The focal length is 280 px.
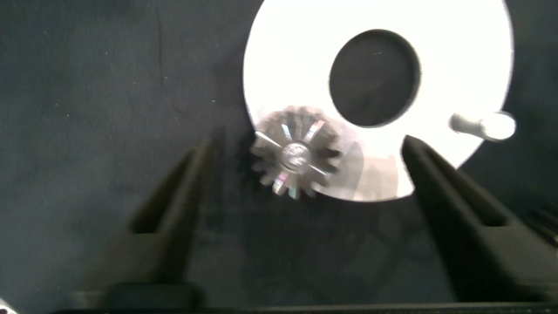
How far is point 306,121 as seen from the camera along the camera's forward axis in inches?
5.18

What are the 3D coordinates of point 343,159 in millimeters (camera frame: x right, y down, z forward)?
(34, 1, 158)

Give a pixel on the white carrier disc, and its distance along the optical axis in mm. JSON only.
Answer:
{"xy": [454, 52], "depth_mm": 141}

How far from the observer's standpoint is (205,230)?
0.18 m

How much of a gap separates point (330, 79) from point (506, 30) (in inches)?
3.43

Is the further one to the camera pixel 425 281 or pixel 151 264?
pixel 425 281

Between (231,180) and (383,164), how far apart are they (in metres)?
0.09

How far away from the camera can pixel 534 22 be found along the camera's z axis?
0.474ft

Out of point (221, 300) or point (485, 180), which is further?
point (221, 300)

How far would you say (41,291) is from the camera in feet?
0.65

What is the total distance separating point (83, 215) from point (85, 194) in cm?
1.5

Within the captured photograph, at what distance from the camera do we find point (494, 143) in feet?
0.53

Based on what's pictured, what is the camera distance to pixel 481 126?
0.13 m

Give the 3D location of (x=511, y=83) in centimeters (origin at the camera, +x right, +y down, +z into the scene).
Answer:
(12.4, -4.0, 15.3)

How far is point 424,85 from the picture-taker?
0.480 feet

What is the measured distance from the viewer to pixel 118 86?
15.7 cm

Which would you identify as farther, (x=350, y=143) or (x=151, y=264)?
(x=350, y=143)

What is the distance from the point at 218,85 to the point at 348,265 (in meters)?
0.14
